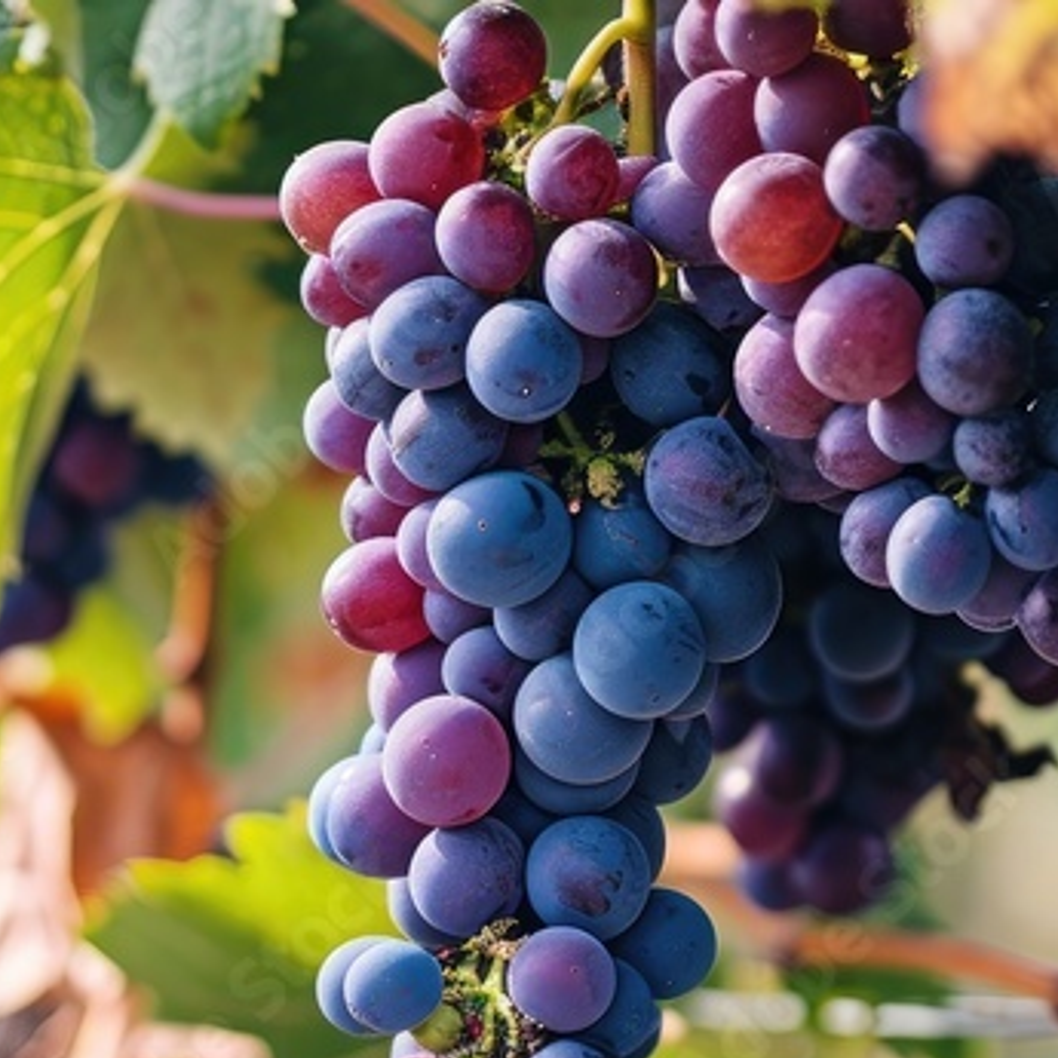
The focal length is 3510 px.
Question: Depth of pixel column 397, row 222 from the viewer, in cm?
Answer: 38.1 centimetres

Question: How far into the scene is the grape cluster @ column 854, row 728, counting from the camera, in cm?
Answer: 45.0 centimetres

Question: Between pixel column 841, row 958 and the grape cluster @ column 854, row 728, how far is it, in cm?
Answer: 10.7 centimetres

Question: please estimate depth for pixel column 841, row 958
In cm, please.
Answer: 55.0 centimetres

Question: the depth at pixel column 639, row 455, in cm?
Answer: 38.4 centimetres

Question: What depth does the camera see pixel column 562, row 562 at, in cm?
Answer: 37.5 centimetres

